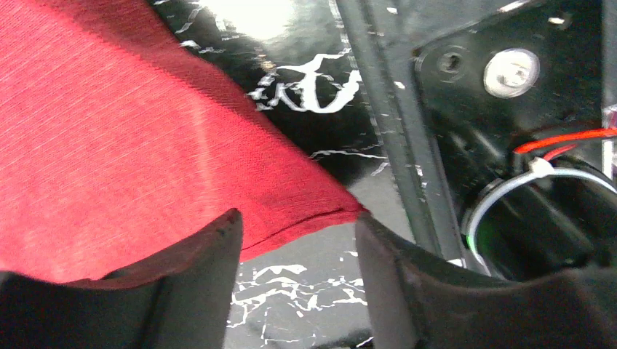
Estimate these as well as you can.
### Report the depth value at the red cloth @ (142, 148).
About 14.5 centimetres.

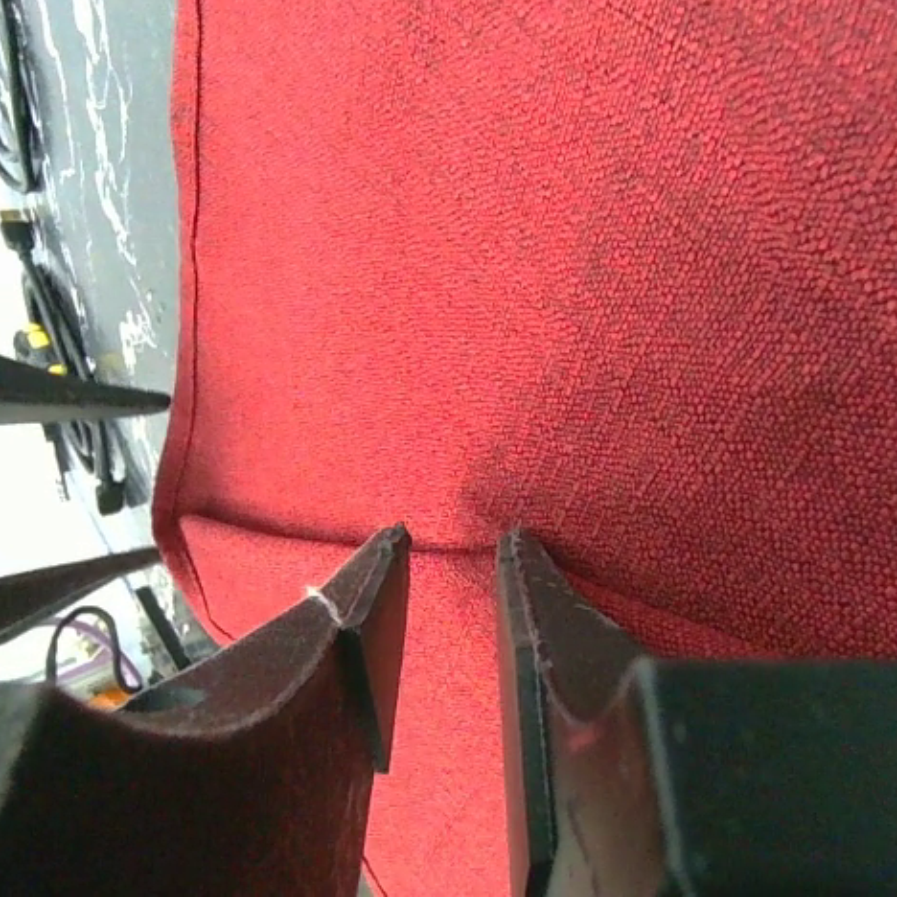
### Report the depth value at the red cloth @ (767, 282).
About 9.4 centimetres.

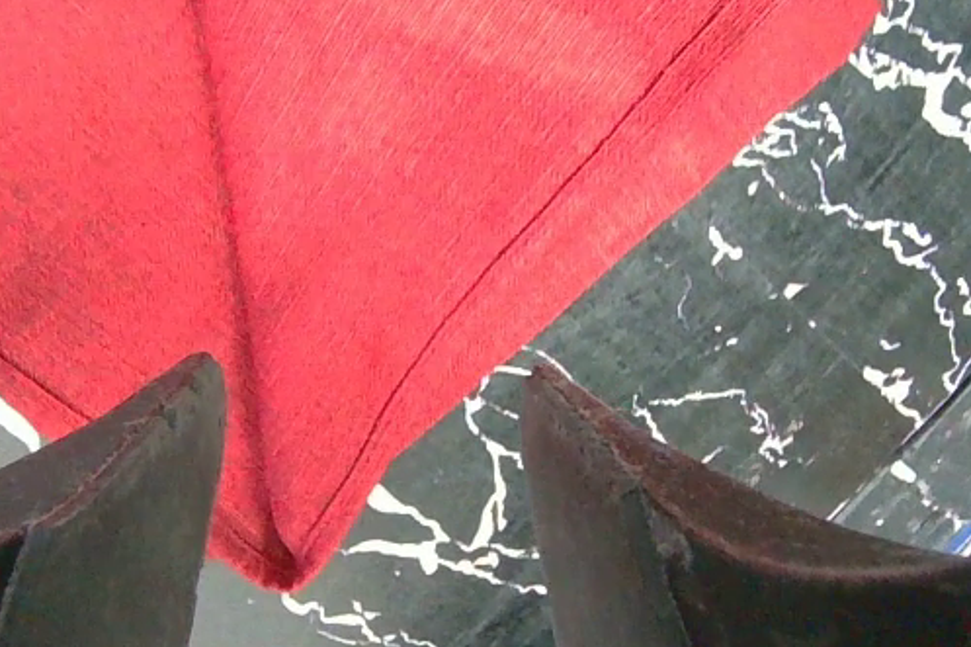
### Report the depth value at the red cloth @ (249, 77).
About 19.6 centimetres.

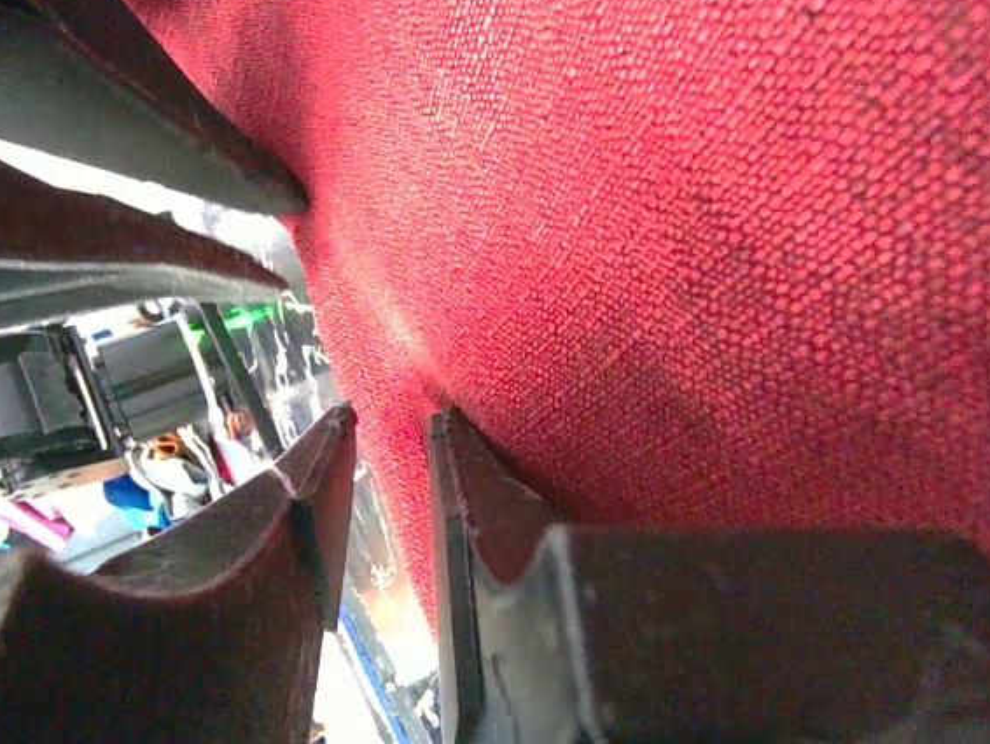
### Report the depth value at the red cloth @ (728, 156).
About 6.8 centimetres.

